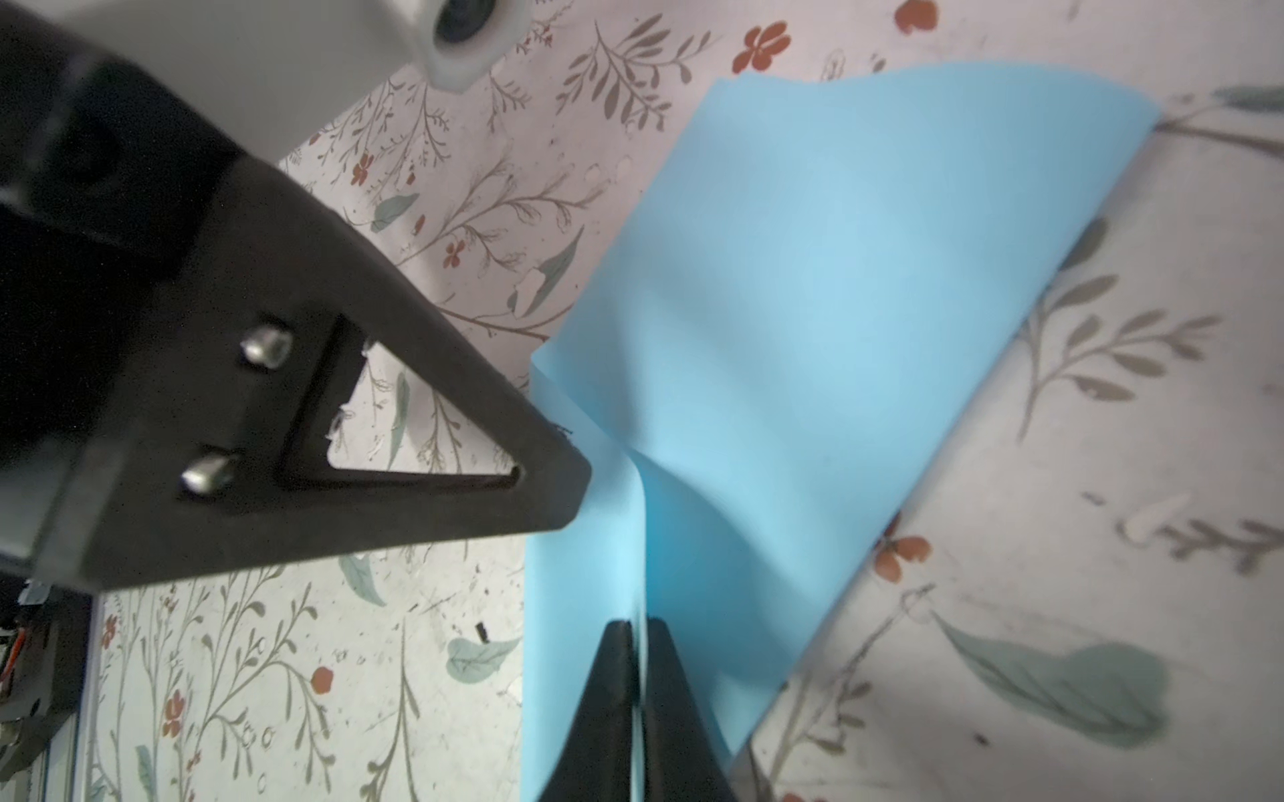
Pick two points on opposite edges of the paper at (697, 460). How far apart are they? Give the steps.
Physical size: about 17.2 cm
Opposite edges: (523, 724), (960, 65)
Size in the image = sqrt((960 - 523)^2 + (724 - 65)^2) = 791 px
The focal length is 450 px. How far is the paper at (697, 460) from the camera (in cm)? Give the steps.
Depth = focal length * physical size / size in the image = 450 * 17.2 / 791 = 9.8 cm
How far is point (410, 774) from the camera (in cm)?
11.9
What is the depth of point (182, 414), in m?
0.065
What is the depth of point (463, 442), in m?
0.144
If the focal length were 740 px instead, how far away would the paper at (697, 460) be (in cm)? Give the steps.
Depth = focal length * physical size / size in the image = 740 * 17.2 / 791 = 16.1 cm
